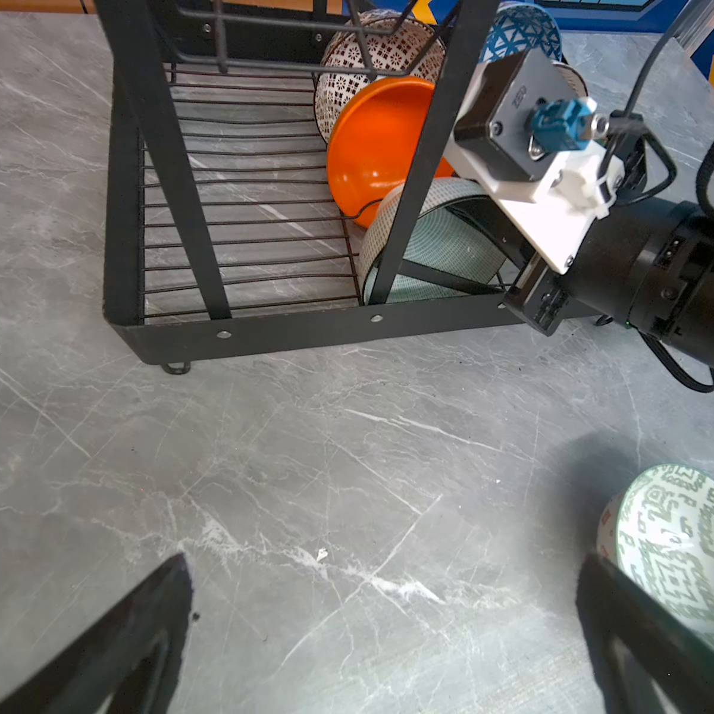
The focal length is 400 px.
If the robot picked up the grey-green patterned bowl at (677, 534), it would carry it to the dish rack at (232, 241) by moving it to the left in the frame.
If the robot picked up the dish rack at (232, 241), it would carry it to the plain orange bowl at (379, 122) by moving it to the right in the frame.
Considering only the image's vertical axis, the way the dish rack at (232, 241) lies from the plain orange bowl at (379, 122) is down.
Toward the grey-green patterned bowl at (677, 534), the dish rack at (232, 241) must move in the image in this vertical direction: down.
